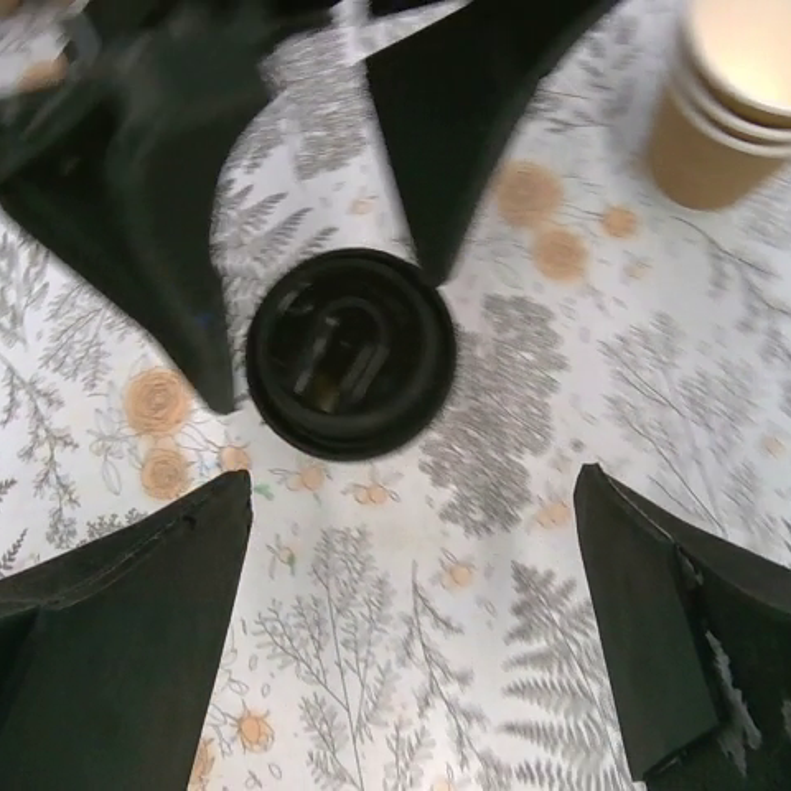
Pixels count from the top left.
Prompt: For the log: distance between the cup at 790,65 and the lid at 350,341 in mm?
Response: 200 mm

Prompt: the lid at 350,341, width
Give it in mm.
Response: 82 mm

